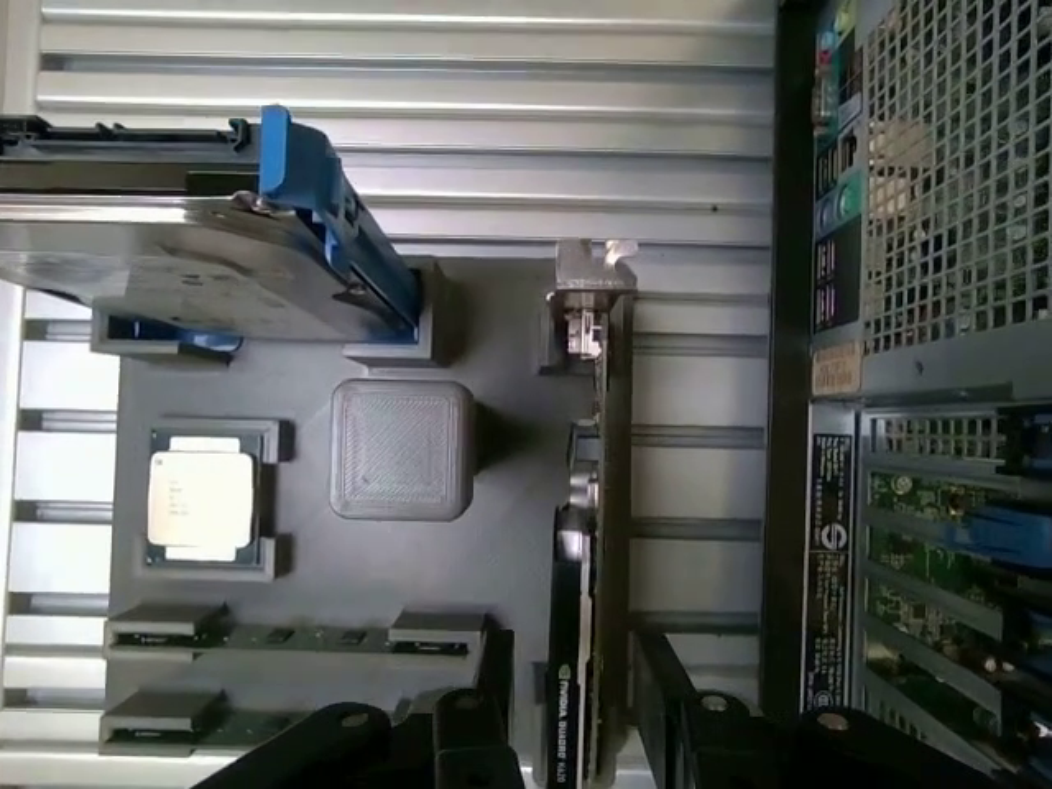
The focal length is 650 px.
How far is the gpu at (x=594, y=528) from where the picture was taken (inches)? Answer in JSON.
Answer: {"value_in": 7.7}
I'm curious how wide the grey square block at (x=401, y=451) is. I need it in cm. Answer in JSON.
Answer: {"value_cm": 2.9}
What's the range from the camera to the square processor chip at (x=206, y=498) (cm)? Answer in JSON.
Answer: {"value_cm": 25.3}
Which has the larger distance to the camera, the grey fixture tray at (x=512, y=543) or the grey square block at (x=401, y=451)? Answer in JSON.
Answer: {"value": "grey fixture tray"}
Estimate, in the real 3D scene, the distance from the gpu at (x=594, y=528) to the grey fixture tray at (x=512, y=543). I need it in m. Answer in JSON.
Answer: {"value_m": 0.078}
